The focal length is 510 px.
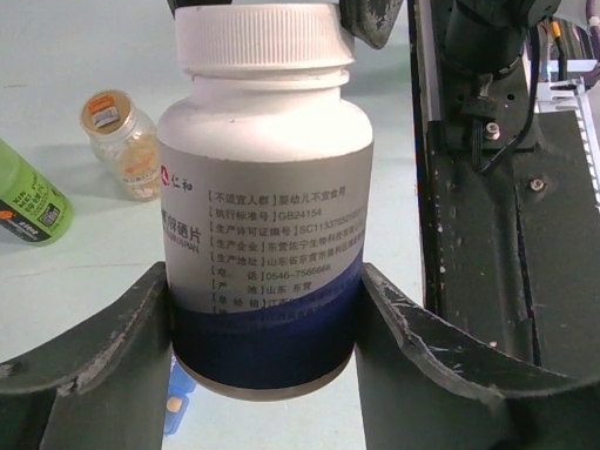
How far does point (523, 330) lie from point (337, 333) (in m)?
0.28

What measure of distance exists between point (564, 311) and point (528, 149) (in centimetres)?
12.9

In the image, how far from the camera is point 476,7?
1.148ft

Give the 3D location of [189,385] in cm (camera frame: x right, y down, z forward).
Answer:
(-7.5, 10.9, 34.1)

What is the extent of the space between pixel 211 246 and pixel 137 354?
0.085ft

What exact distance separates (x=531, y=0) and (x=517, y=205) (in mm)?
144

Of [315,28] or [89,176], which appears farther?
[89,176]

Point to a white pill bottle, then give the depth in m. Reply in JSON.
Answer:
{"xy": [265, 197], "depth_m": 0.100}

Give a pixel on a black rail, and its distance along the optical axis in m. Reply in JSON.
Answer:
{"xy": [491, 222], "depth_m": 0.387}

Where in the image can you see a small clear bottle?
(121, 145)

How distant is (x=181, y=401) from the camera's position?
1.115 feet

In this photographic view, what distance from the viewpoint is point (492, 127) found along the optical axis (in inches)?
16.03

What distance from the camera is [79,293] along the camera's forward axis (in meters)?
0.40

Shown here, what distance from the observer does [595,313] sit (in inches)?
13.90

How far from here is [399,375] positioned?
9.7 cm

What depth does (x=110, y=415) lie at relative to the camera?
0.08 m

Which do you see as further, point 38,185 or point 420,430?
point 38,185

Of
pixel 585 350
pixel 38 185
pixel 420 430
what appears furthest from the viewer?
pixel 38 185

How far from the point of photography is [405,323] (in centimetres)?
10.1

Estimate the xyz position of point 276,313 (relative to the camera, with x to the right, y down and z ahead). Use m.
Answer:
(-0.005, 0.019, 0.110)
